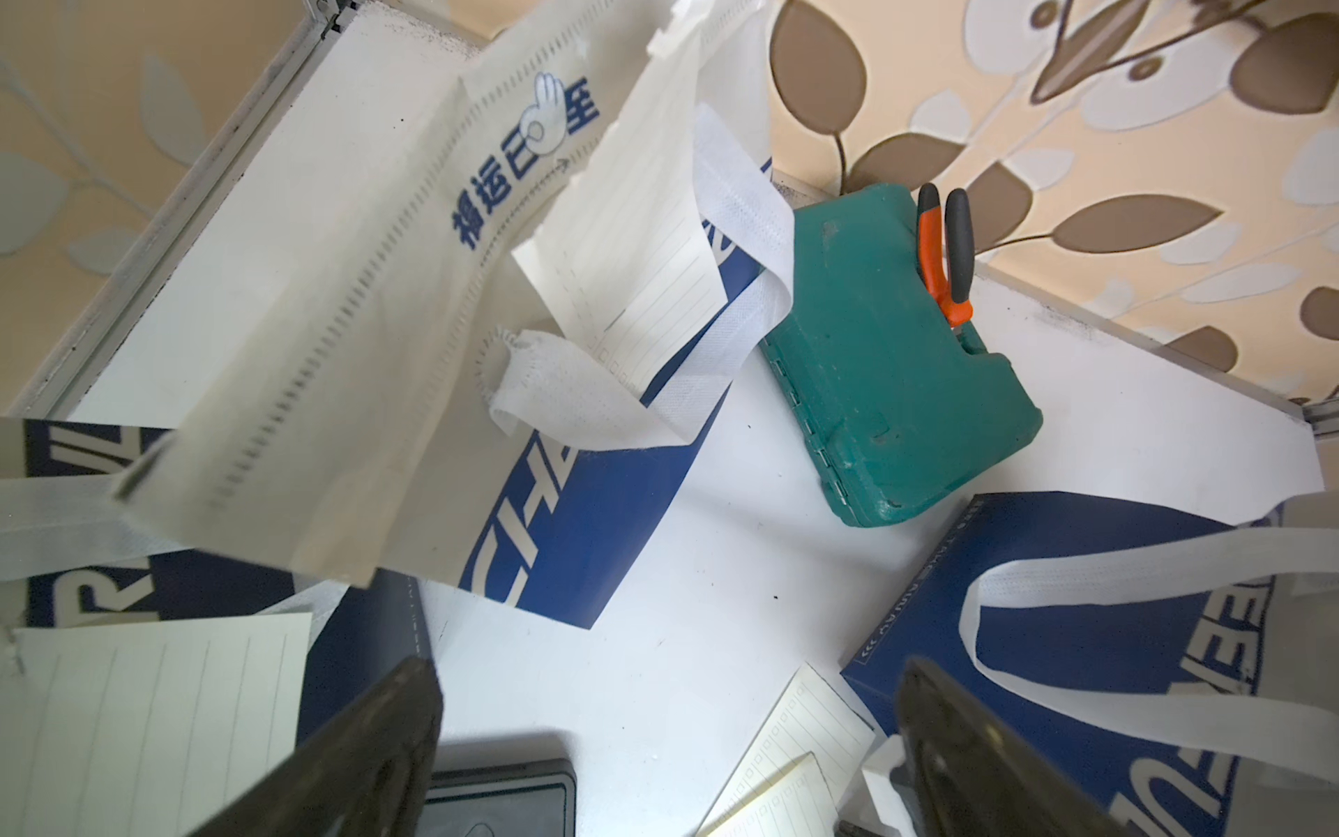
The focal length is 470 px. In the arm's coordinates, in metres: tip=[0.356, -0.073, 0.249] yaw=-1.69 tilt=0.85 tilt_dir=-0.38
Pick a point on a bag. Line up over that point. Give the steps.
Bag: pixel (337, 463)
Spot straight below the gripper: (568, 621)
Error right in the image ≈ -0.064 m
Error up in the image ≈ 0.037 m
Image right, in the arm's axes = (cos(yaw), sin(yaw)) = (cos(-1.69), sin(-1.69)) = (-0.119, -0.993)
Image up, in the arm's axes = (-sin(yaw), cos(yaw)) = (0.993, -0.119)
Move = error right · image right + error up · image up = -0.064 · (-0.119, -0.993) + 0.037 · (0.993, -0.119) = (0.044, 0.059) m
Target = tip + move = (0.356, -0.073) + (0.044, 0.059) = (0.400, -0.014) m
Length of the move = √(0.044² + 0.059²) = 0.074 m
Already lined up (within 0.02 m)? 0.074 ≥ 0.02, so no
